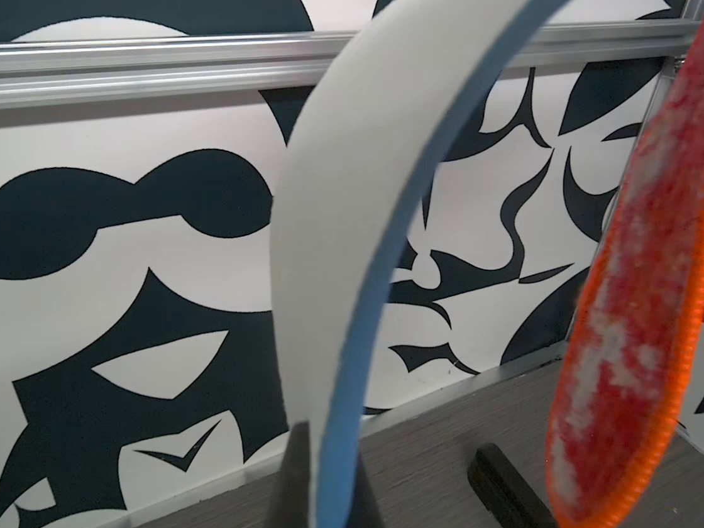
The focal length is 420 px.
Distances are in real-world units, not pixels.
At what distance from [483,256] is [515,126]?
0.15 m

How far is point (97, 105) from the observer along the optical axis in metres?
0.26

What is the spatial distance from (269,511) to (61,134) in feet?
0.94

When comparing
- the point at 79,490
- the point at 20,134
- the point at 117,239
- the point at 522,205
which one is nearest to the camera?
the point at 20,134

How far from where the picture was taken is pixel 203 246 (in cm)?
35.0

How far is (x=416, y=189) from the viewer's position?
62 millimetres

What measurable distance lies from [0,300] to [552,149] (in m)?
0.55

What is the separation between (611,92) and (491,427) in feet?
1.29

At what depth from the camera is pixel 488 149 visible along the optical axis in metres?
0.45

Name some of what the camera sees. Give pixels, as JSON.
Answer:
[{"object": "grey insole", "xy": [388, 113]}]

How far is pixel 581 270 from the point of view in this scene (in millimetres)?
646

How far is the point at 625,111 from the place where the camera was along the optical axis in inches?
20.47

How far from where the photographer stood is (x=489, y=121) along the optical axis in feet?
1.41

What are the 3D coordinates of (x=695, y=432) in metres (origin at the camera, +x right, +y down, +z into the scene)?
(0.440, 0.199, 0.618)

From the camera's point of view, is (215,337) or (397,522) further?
(397,522)

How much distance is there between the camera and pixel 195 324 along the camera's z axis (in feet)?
1.26

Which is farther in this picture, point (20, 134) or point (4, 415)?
point (4, 415)

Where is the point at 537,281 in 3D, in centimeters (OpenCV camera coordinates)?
(25.0, 1.8, 61.0)
